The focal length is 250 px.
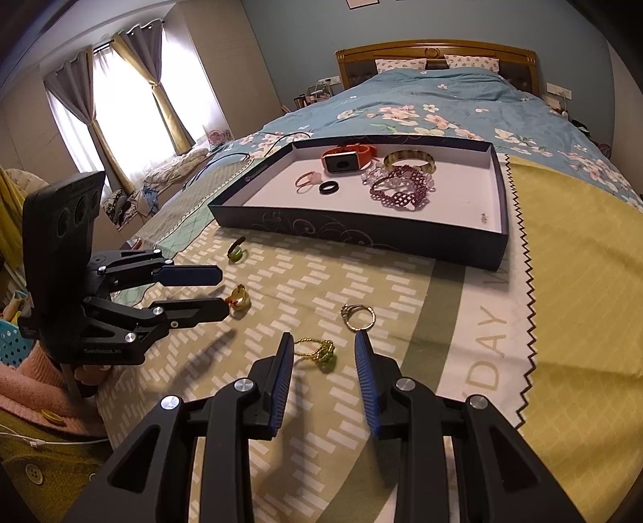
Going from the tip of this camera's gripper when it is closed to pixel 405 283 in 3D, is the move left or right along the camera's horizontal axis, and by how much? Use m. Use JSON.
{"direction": "right", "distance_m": 0.053}

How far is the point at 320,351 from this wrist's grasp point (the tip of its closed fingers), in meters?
0.010

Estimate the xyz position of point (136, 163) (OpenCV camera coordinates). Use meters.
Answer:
(-1.806, -1.113, 1.681)

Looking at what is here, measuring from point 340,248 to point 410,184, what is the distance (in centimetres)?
10.1

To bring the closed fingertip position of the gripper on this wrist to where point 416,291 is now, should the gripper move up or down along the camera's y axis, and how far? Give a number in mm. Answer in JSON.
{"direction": "up", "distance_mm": 28}

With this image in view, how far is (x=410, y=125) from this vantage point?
51.8 centimetres

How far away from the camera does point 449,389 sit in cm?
10.2

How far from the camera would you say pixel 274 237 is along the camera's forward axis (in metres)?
0.231

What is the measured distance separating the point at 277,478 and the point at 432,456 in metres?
0.086

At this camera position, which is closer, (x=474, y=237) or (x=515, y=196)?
(x=474, y=237)

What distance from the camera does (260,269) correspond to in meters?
0.205

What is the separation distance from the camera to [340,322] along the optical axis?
149 mm

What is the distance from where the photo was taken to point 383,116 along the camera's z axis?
0.574 meters

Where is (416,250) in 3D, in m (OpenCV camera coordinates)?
(0.065, -0.020, 0.164)

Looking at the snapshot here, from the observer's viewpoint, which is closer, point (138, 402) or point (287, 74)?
point (138, 402)

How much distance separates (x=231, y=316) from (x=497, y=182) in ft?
0.845

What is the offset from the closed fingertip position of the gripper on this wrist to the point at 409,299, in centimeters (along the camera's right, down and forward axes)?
(5.2, -2.4, 1.7)

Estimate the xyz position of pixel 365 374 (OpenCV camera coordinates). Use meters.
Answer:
(0.017, 0.037, 0.090)

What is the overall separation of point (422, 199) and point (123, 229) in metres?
2.169

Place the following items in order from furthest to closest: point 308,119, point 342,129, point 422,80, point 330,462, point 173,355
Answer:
point 422,80, point 308,119, point 342,129, point 173,355, point 330,462

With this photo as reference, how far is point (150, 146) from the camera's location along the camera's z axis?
1.747 metres

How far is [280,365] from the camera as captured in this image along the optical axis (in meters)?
0.094

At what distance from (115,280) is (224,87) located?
265.9 centimetres

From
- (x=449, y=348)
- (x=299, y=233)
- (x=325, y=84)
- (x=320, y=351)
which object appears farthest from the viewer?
(x=325, y=84)

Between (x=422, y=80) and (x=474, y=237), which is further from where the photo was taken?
(x=422, y=80)

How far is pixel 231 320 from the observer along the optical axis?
17.4 cm

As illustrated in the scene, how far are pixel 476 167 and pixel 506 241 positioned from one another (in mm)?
169
